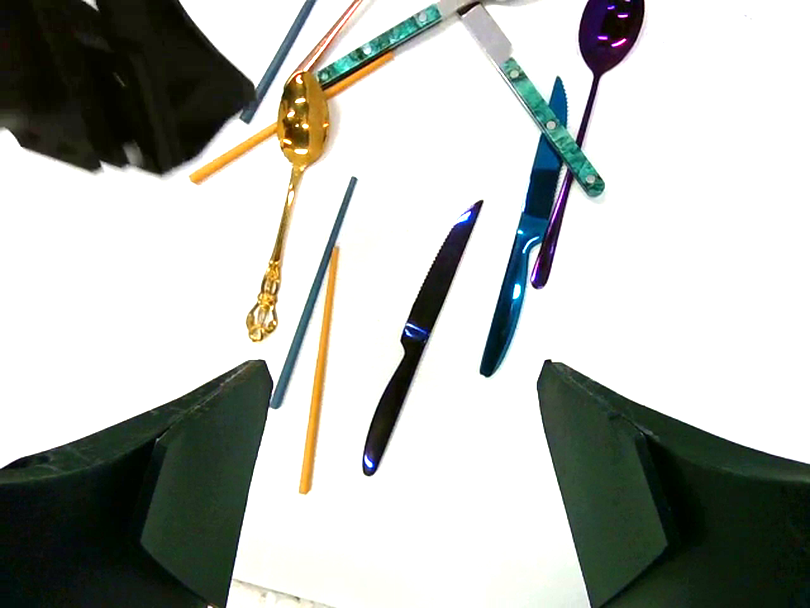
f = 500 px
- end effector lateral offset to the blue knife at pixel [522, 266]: right by 3.3 in
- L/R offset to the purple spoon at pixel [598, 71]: right by 5.2 in
